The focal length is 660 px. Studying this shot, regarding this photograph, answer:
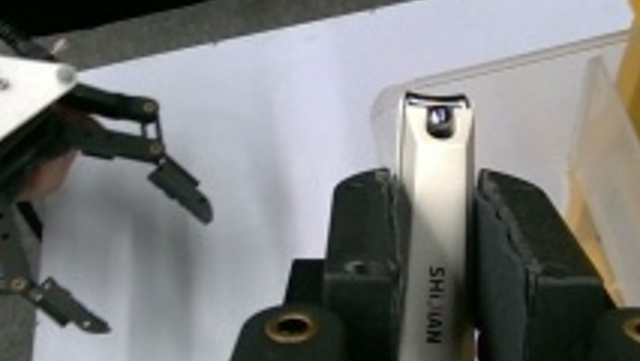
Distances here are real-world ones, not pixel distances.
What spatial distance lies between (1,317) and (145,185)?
32.12 inches

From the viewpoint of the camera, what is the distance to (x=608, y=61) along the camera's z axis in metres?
0.221

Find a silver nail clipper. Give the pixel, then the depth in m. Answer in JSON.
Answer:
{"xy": [431, 136], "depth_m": 0.090}

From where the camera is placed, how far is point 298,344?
66 mm

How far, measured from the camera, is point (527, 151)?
0.852 feet

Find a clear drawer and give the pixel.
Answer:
(596,136)

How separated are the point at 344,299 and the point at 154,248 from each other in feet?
1.249

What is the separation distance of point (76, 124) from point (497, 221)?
29.7 centimetres

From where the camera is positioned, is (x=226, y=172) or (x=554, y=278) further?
(x=226, y=172)

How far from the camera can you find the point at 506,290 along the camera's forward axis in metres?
0.077

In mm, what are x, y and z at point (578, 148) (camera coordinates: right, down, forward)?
(103, -13, 254)

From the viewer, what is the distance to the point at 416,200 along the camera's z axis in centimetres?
9.1

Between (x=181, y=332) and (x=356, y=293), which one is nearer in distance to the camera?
(x=356, y=293)

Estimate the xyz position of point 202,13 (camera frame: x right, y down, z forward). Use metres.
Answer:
(-0.223, -0.322, 1.276)

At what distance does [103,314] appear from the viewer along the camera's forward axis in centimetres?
41.9

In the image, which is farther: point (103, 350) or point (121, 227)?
point (121, 227)

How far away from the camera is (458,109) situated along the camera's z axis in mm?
90

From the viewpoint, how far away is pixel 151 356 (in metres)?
0.400

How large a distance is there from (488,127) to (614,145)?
0.153 ft
